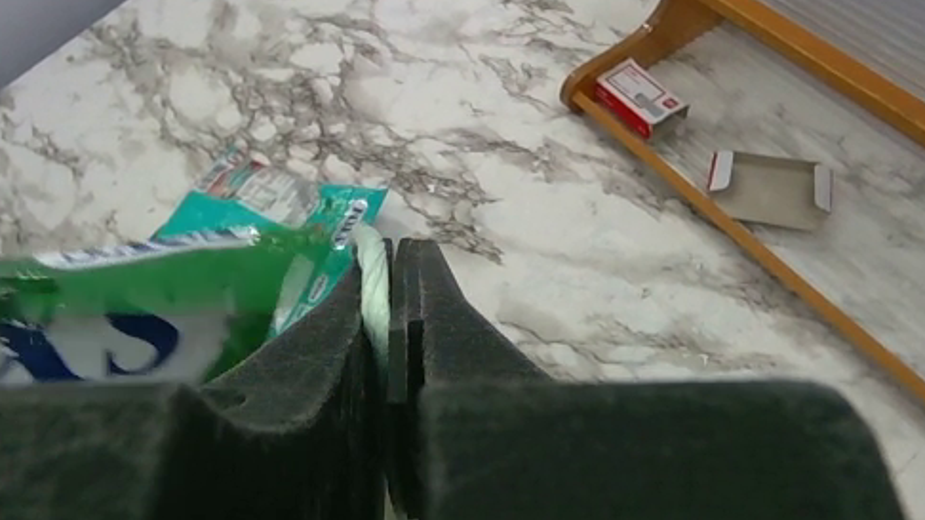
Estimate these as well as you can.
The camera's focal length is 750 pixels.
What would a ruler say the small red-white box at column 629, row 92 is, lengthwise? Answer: about 6.9 centimeters
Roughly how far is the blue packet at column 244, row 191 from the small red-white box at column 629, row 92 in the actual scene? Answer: about 31.0 centimeters
